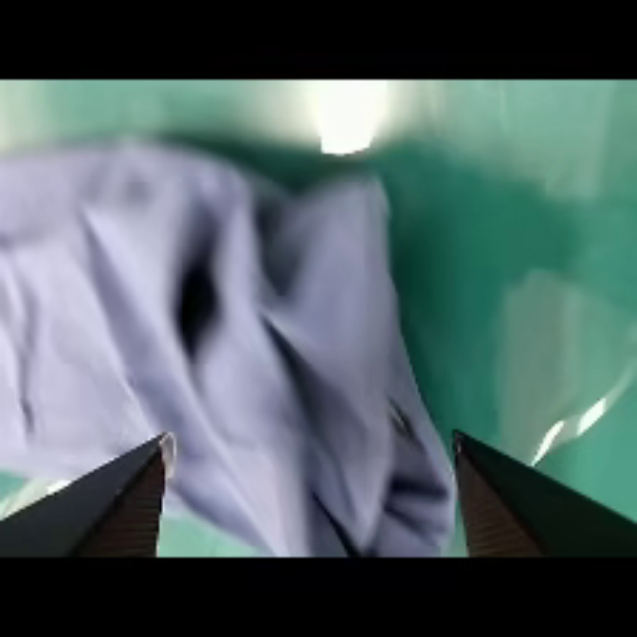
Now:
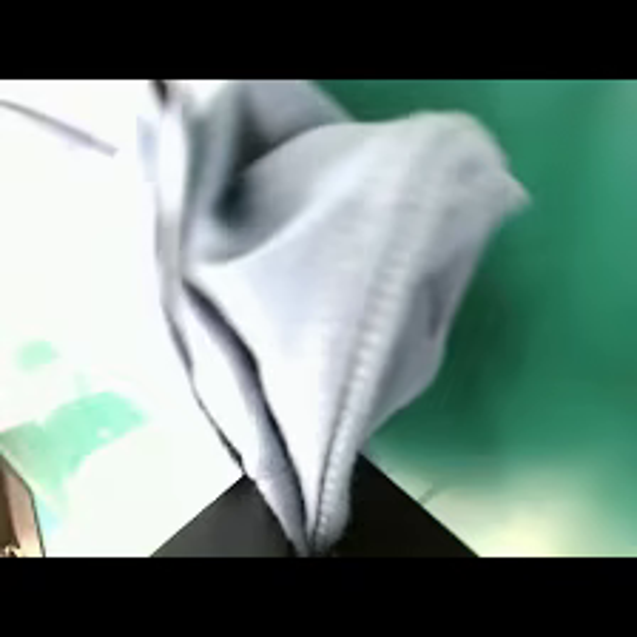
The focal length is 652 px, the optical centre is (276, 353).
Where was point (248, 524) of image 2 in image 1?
on the gripper
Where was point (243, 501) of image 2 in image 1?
on the gripper
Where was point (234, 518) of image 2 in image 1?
on the gripper
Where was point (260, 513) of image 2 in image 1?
on the gripper
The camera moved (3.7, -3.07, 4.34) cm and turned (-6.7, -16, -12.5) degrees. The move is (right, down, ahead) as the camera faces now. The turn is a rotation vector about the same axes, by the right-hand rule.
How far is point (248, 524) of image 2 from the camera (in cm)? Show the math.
In image 1: it moves with the camera, so can't triangulate
Depth ~ 11.5 cm
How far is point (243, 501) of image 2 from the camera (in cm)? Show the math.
In image 1: it moves with the camera, so can't triangulate
Depth ~ 12.3 cm
